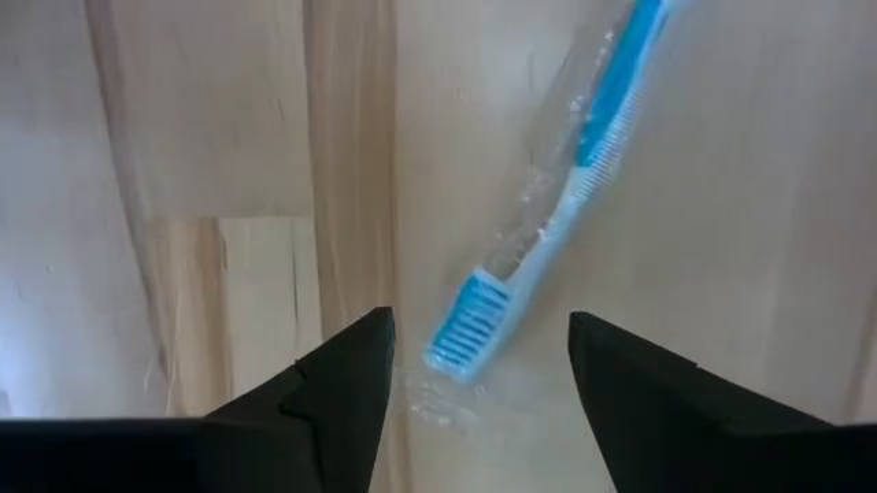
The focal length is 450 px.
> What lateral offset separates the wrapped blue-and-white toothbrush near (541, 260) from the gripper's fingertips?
1.6cm to the right
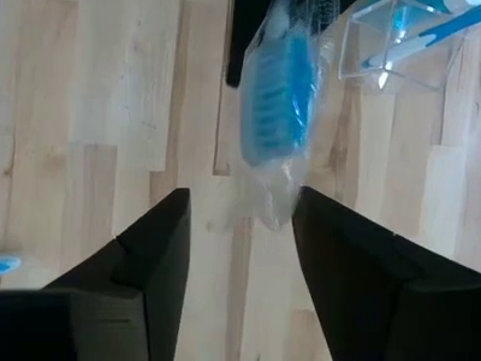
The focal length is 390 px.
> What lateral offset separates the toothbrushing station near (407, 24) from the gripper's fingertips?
15.3cm to the right
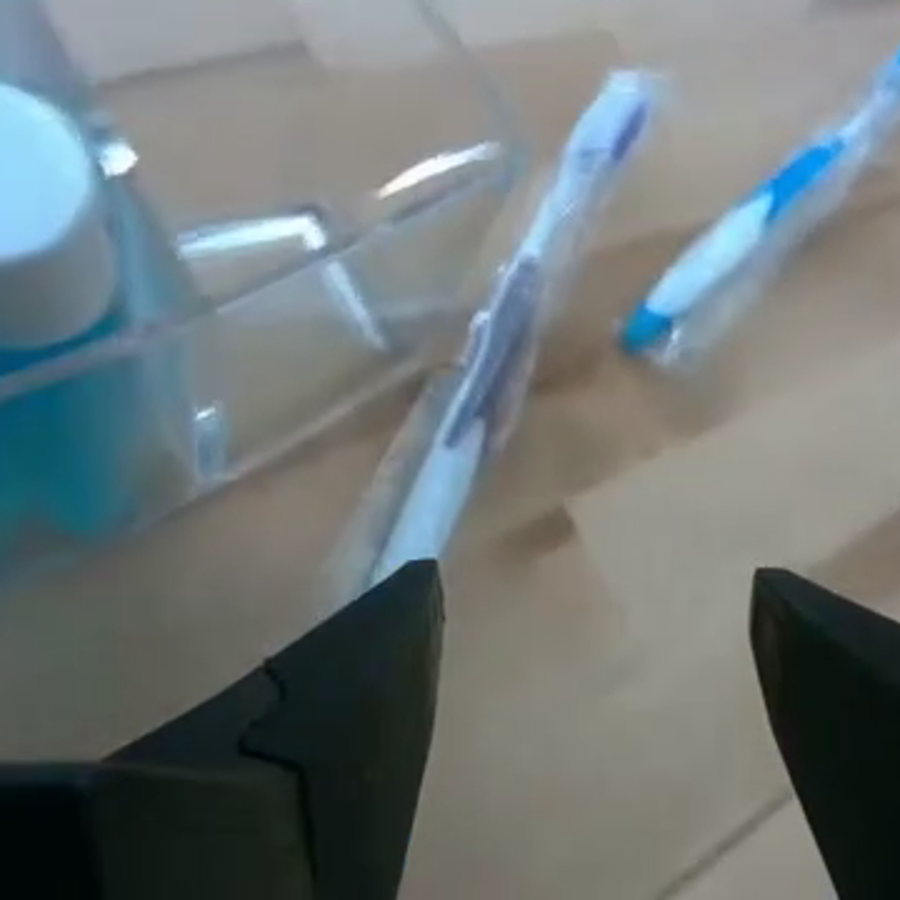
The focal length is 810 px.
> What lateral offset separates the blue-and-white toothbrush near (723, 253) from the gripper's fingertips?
4.6cm to the right
